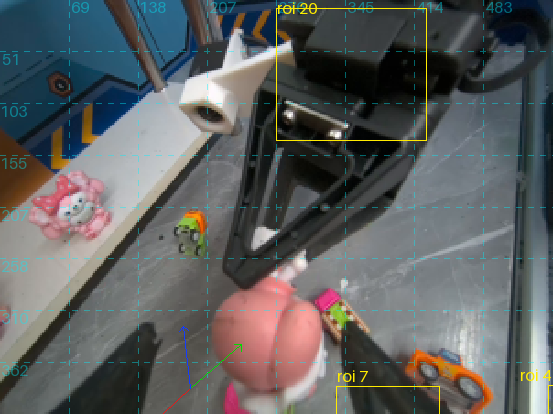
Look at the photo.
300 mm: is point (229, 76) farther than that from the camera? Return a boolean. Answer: false
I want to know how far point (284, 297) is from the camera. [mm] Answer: 91 mm
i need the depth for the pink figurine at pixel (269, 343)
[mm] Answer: 80 mm
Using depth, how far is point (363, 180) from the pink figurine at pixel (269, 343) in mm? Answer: 62 mm
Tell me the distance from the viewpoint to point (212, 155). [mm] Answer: 391 mm
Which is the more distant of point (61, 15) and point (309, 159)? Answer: point (61, 15)
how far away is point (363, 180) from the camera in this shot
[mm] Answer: 85 mm
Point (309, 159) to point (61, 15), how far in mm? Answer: 630 mm
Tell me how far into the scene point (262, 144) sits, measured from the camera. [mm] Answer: 100 mm
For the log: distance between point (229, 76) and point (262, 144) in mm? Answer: 61 mm
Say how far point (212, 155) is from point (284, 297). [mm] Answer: 342 mm
